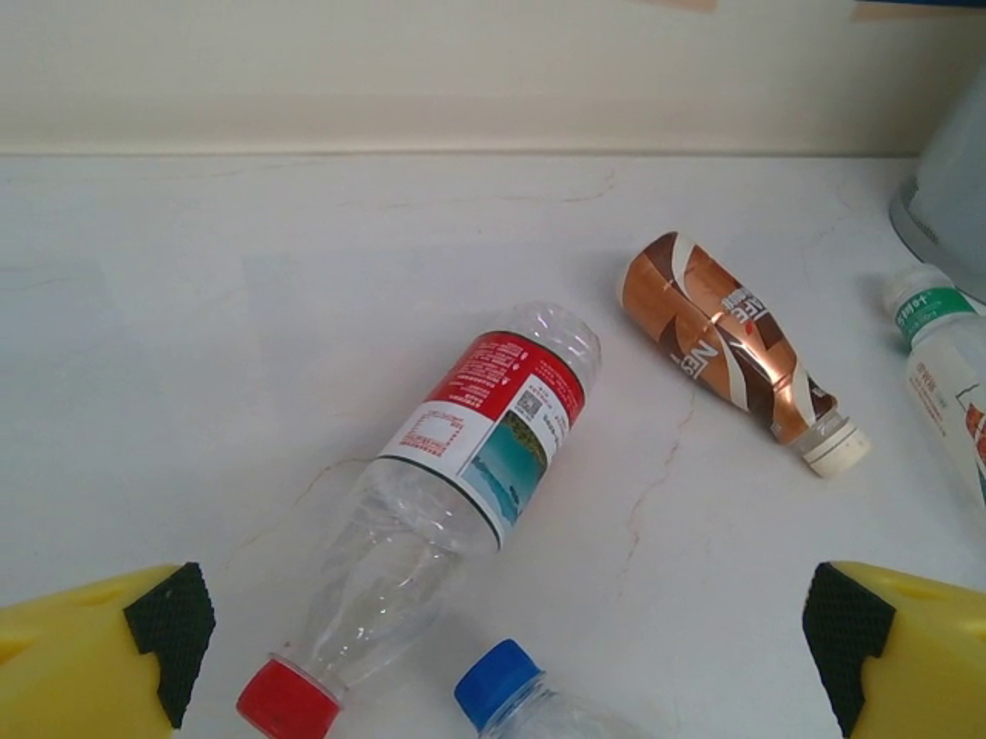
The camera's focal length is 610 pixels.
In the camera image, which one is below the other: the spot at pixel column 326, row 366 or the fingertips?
The fingertips.
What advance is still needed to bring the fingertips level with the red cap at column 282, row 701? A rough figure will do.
6 cm.
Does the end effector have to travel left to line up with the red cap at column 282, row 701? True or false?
True.
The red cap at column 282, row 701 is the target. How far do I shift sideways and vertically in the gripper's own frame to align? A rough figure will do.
7 cm to the left / 11 cm down.
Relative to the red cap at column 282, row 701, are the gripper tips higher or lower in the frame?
Higher.
